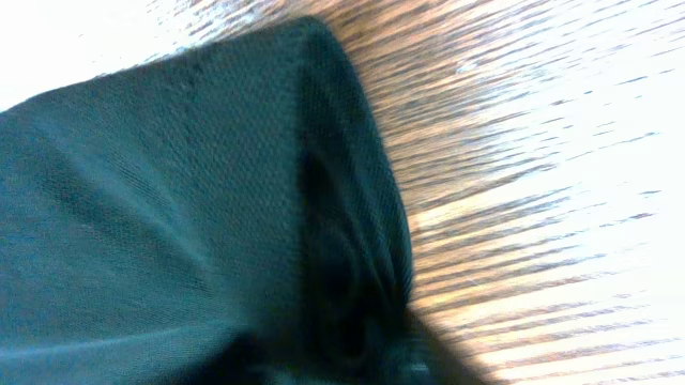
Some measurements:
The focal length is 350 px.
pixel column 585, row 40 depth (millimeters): 61
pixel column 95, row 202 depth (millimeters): 89
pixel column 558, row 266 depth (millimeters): 83
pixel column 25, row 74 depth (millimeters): 78
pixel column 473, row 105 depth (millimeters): 68
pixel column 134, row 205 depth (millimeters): 88
